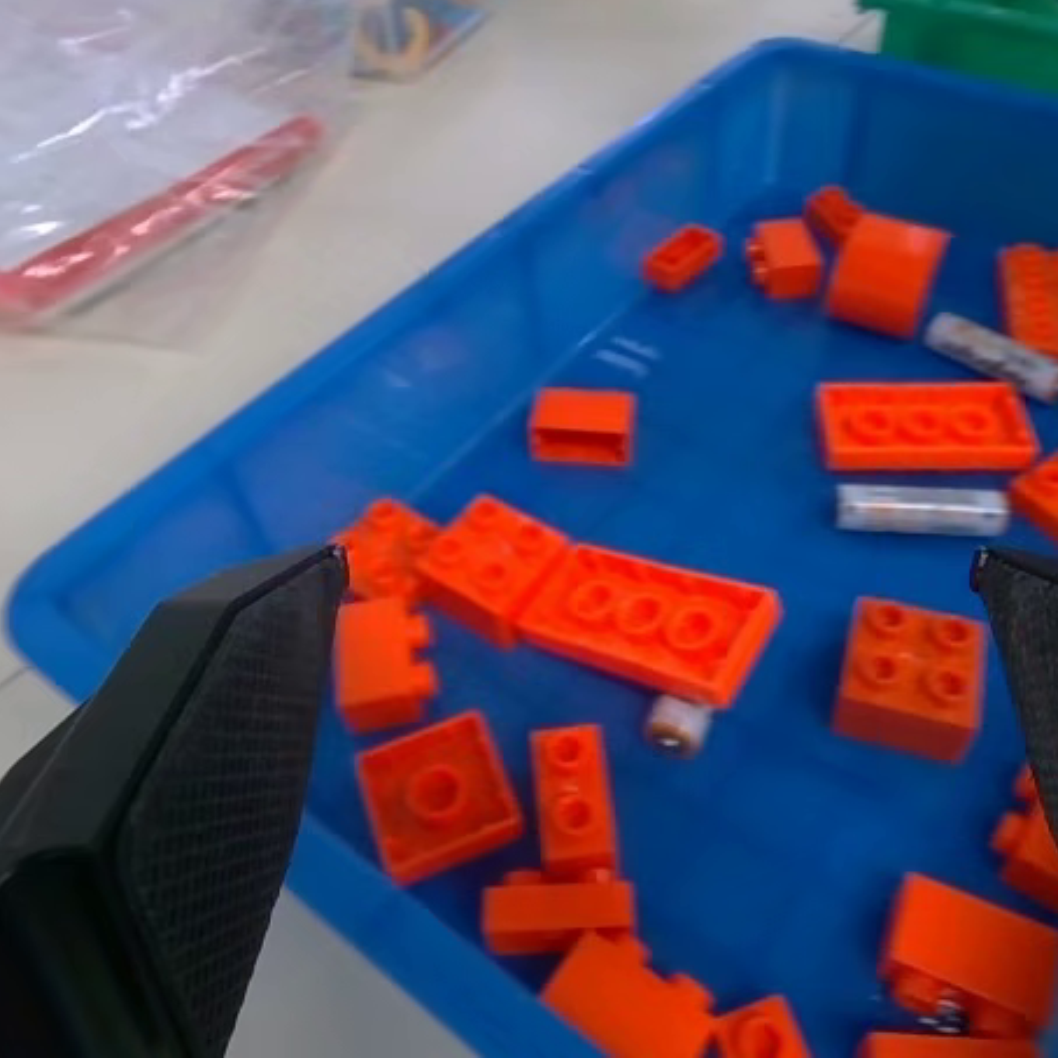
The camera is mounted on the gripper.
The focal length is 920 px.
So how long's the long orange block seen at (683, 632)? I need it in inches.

2.2 inches.

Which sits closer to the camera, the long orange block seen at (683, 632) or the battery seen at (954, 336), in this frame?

The long orange block.

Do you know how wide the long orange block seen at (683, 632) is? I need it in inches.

1.2 inches.

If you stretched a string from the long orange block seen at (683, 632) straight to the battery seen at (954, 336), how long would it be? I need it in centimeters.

15.5 centimeters.

